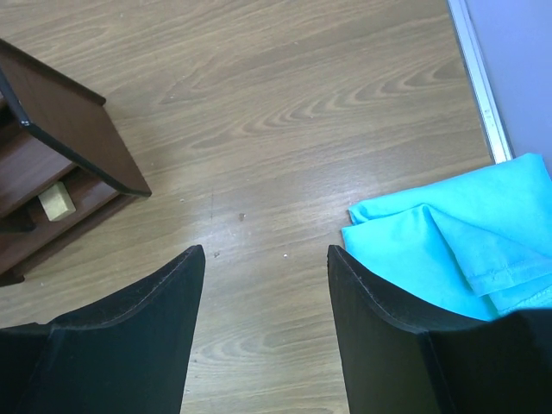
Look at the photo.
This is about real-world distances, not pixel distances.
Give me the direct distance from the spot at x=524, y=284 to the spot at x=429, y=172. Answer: Approximately 0.121 m.
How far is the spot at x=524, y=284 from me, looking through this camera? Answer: About 0.256 m.
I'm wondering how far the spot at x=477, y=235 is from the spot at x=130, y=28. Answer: That's roughly 0.416 m.
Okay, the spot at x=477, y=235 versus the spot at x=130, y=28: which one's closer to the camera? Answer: the spot at x=477, y=235
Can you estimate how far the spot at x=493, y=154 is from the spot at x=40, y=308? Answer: Estimated: 0.496 m.
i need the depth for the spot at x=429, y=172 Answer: 0.321 m or so.
